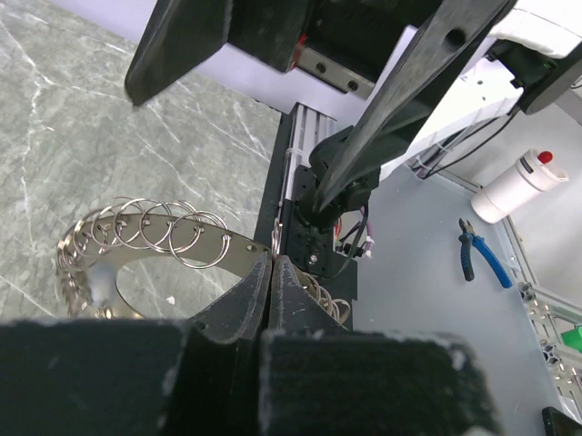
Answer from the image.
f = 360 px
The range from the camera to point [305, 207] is 50.7 centimetres.
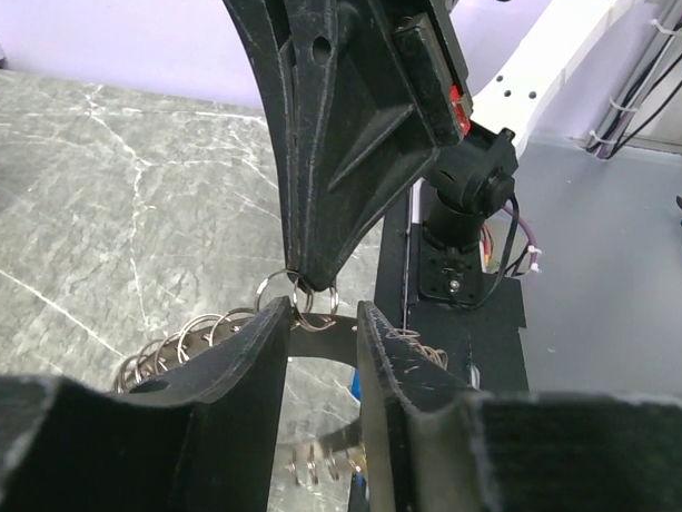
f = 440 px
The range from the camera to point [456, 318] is 44.5 centimetres.
